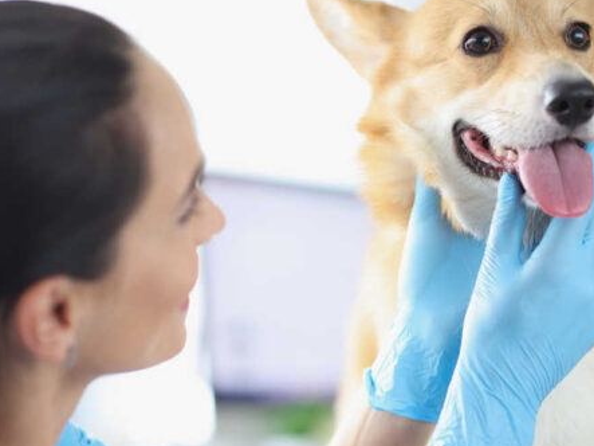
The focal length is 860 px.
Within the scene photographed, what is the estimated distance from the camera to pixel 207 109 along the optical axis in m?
2.59

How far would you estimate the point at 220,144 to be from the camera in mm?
2626

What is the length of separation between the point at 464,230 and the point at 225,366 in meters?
1.10

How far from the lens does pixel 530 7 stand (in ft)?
3.30

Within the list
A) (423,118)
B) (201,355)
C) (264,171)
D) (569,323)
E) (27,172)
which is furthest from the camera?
(264,171)

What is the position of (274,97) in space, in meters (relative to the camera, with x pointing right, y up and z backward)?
(-0.07, 0.40, -2.79)

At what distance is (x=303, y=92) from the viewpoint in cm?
286

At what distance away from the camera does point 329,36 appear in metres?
1.15

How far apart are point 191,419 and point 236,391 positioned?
30 centimetres

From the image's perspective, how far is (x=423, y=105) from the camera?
105cm

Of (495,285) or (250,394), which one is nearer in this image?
(495,285)

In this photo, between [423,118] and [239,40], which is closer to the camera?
[423,118]

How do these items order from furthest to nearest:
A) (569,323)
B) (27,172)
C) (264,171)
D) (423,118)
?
(264,171) → (423,118) → (569,323) → (27,172)

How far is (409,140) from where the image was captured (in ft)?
3.39

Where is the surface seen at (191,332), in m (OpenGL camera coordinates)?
(-0.26, -0.27, -2.15)

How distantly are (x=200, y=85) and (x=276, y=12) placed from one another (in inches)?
16.1

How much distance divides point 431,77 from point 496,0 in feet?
0.40

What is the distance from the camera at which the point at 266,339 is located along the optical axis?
204 cm

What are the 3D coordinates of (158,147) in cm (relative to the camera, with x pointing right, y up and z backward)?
(-11, 6, -66)

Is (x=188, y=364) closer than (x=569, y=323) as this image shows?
No

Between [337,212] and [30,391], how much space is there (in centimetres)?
159

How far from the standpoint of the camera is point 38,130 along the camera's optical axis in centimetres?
58

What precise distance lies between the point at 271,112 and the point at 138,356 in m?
2.10
